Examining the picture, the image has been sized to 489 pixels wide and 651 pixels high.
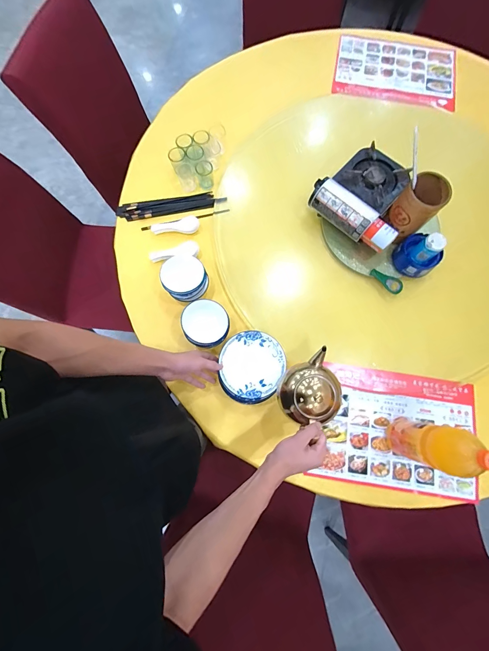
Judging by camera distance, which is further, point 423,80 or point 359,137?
point 423,80

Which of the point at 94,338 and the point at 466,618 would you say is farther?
the point at 466,618

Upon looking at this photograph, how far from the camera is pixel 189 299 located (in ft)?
2.45

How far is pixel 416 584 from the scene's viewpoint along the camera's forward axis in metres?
0.83

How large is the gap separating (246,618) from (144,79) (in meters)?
2.90

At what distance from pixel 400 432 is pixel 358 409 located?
4.40 inches

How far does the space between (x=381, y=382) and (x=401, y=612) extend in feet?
2.17

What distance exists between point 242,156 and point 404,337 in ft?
2.38

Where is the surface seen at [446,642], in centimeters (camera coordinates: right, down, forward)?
(48.3, 75.9, 68.9)

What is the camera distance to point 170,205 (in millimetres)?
880

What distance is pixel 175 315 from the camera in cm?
80.6

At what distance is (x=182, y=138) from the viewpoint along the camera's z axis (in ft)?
2.85

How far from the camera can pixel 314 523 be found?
1.35 m

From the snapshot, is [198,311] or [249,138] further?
[249,138]

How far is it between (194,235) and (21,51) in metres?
0.67

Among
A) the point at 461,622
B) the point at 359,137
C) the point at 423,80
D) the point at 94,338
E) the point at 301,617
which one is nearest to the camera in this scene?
the point at 94,338

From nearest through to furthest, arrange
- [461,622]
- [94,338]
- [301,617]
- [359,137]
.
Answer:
[94,338] < [301,617] < [461,622] < [359,137]

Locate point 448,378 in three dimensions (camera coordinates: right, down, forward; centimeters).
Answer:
(53.6, 13.9, 75.8)

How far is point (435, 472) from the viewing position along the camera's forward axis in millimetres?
716

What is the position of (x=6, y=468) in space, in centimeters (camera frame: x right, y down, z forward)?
(-25.4, 15.2, 30.8)

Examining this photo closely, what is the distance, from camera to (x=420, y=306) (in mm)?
799

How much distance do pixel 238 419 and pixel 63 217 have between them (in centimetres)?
91.2

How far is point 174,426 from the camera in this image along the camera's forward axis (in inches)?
23.10
